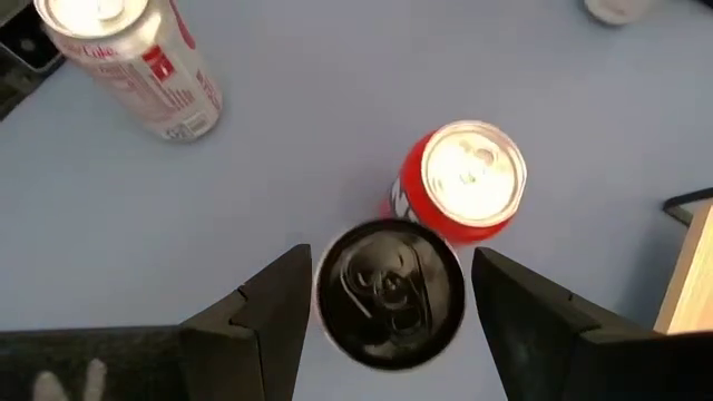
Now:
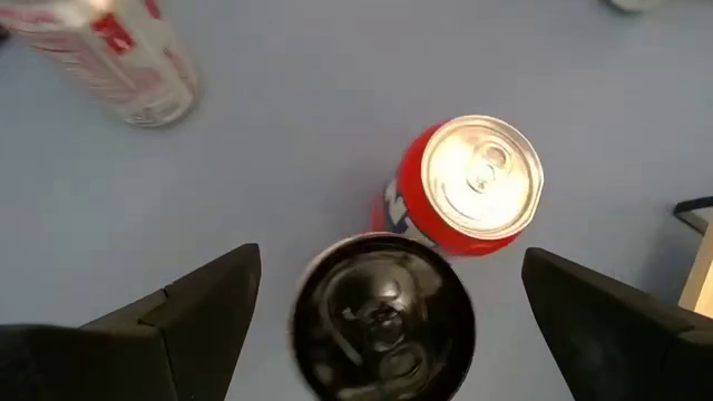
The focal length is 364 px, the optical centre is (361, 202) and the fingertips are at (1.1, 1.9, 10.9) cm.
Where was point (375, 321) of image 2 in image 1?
[385, 285]
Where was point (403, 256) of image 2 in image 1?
[406, 236]
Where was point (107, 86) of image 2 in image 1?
[150, 107]
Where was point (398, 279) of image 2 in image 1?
[401, 252]
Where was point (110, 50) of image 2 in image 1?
[155, 77]
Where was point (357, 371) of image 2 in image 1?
[372, 326]
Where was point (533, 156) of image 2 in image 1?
[517, 155]
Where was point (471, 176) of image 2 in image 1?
[464, 173]
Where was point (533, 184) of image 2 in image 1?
[517, 179]
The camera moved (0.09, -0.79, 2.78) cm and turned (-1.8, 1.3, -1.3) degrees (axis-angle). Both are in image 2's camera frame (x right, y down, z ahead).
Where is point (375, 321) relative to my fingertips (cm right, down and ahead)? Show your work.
In image 1: (385, 285)
Lens distortion: small
With the camera's turn undone = (385, 285) rotated by (1.8, -1.3, 1.3) degrees = (375, 273)
Parallax in y = 273 - 321 = -48 px
Pixels from centre = 273 - 202 = 71 px
Depth = (focal length × move down - pixels from centre × move ahead) / parallax = (364 × (-0.79) - 71 × 2.78) / (-48) = (-287.56 - 197.38) / (-48) = -484.94 / (-48) = 10.1 cm
Right of the camera = (x - centre x) × depth / focal length = (375 - 361) × 10.1 / 364 = 0.4 cm
Down from the camera = (y - centre y) × depth / focal length = (321 - 202) × 10.1 / 364 = 3.3 cm
Offset = (right, down, depth) - fingertips = (0.4, 3.3, 10.1) - (1.1, 1.9, 10.9) = (-0.7, 1.4, -0.8) cm
Would closing now pinch that exact spot? maybe
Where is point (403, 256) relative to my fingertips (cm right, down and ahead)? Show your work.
In image 1: (406, 236)
Lens distortion: small
With the camera's turn undone = (406, 236) rotated by (1.8, -1.3, 1.3) degrees = (397, 225)
Parallax in y = 225 - 256 = -31 px
Pixels from centre = 225 - 202 = 23 px
Depth = (focal length × move down - pixels from centre × move ahead) / parallax = (364 × (-0.79) - 23 × 2.78) / (-31) = (-287.56 - 63.94) / (-31) = -351.5 / (-31) = 11.3 cm
Right of the camera = (x - centre x) × depth / focal length = (403 - 361) × 11.3 / 364 = 1.3 cm
Down from the camera = (y - centre y) × depth / focal length = (256 - 202) × 11.3 / 364 = 1.7 cm
Offset = (right, down, depth) - fingertips = (1.3, 1.7, 11.3) - (1.1, 1.9, 10.9) = (0.2, -0.2, 0.4) cm
Would closing now pinch that exact spot? maybe
